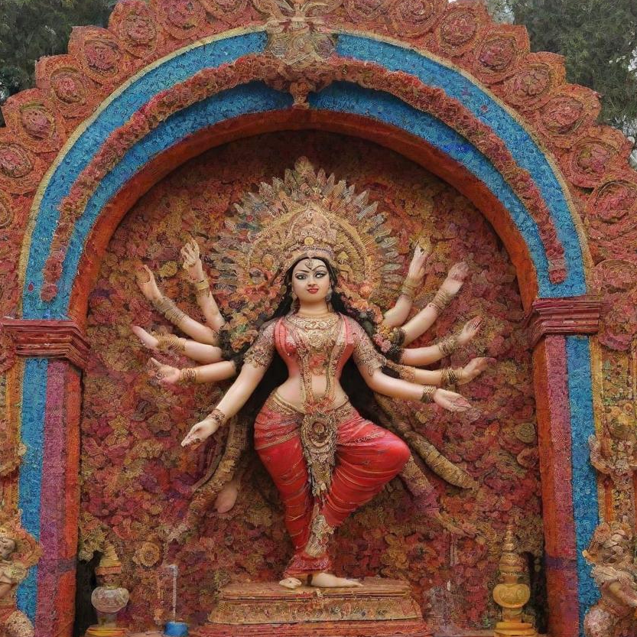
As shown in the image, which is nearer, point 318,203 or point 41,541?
point 41,541

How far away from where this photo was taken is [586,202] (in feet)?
22.0

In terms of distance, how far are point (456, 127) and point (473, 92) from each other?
28cm

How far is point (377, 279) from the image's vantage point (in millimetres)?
7239

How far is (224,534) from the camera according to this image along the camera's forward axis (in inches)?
276

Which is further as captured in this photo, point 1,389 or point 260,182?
point 260,182

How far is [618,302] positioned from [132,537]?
3.76 metres

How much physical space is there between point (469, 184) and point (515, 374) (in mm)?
1437

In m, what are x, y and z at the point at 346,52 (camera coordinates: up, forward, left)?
(1.90, 6.92, -0.20)

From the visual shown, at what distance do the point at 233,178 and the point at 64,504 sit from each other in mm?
2783

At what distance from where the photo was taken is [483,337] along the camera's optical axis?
7182 millimetres

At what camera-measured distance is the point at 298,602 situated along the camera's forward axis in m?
6.25

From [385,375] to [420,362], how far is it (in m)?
0.33

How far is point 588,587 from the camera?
616cm

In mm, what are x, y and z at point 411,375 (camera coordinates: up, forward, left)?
(-398, 6669, -646)

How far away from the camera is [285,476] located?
654 cm

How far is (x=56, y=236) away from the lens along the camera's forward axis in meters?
6.55

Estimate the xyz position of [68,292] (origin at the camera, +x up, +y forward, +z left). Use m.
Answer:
(0.18, 6.53, 1.70)

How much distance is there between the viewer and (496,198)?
6.92 m

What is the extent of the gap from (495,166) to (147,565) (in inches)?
148
